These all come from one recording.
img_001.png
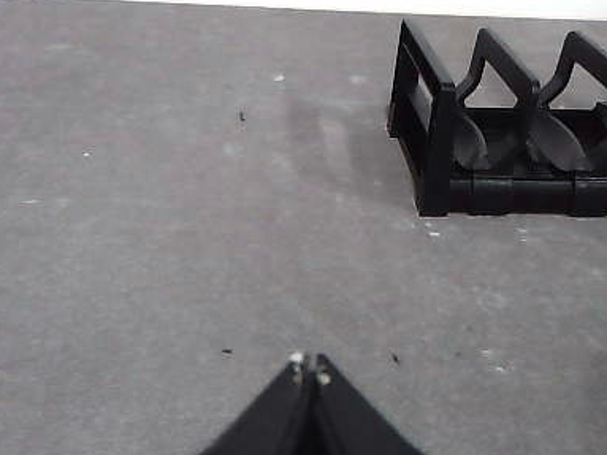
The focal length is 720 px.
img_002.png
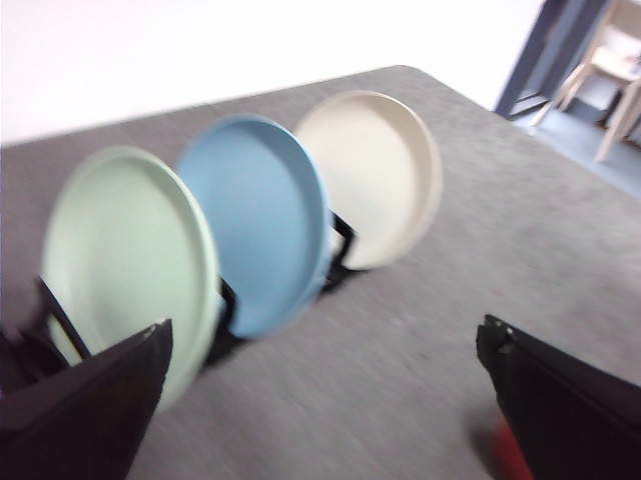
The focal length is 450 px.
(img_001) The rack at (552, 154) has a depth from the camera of 0.44 m.
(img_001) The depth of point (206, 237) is 0.39 m.
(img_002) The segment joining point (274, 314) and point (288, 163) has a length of 0.14 m.
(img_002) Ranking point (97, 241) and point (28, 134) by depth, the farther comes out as point (28, 134).
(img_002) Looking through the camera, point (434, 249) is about 0.62 m away.
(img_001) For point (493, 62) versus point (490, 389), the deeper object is point (493, 62).
